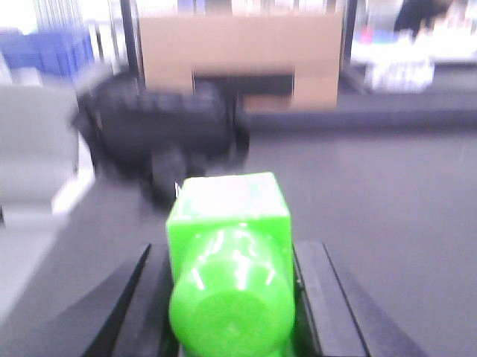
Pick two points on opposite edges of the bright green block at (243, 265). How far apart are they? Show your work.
Actual span ≈ 3.0 cm
Edge pixels: (172, 267), (292, 264)
Span in the image = √((292 − 172)² + (267 − 264)²) = 120 px
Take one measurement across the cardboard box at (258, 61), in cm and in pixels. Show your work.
Actual span ≈ 44.7 cm
Edge pixels: (143, 64), (338, 60)
Span in the image = √((338 − 143)² + (64 − 60)²) = 195 px
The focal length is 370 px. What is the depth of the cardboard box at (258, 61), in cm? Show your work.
Distance = focal length × actual span ÷ span in the image = 370 × 44.7 ÷ 195 = 84.8 cm
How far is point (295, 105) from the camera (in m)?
0.880
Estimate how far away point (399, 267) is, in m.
0.501
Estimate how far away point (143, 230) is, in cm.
58.8
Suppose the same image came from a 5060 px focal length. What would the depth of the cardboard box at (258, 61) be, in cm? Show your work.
Distance = focal length × actual span ÷ span in the image = 5060 × 44.7 ÷ 195 = 1159.9 cm
